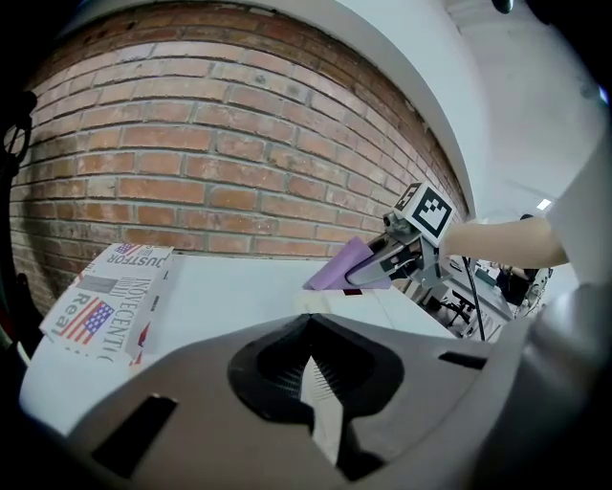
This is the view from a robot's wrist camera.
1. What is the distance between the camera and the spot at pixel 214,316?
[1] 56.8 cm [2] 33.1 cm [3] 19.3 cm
[3] 19.3 cm
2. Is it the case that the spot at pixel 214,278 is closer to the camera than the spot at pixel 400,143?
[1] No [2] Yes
[2] Yes
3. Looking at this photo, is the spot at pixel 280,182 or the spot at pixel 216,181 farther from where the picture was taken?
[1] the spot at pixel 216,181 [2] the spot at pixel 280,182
[2] the spot at pixel 280,182
